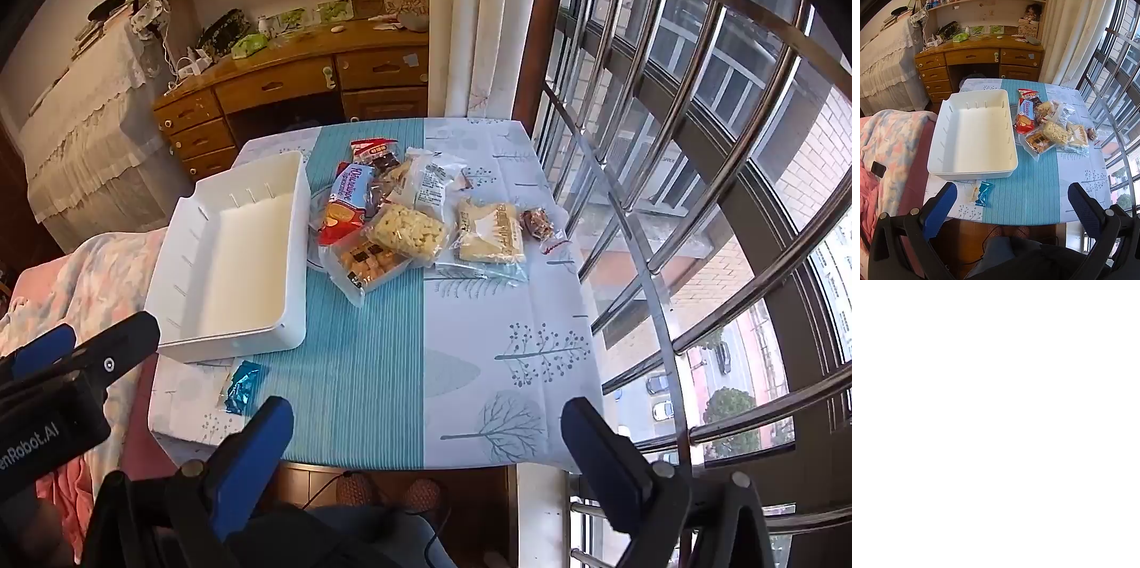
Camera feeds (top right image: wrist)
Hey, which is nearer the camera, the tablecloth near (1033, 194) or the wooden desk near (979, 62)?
The tablecloth.
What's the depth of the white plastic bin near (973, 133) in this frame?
47.9 cm.
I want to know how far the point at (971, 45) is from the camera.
87.6 cm.
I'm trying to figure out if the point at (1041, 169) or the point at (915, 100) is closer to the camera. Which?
The point at (1041, 169).
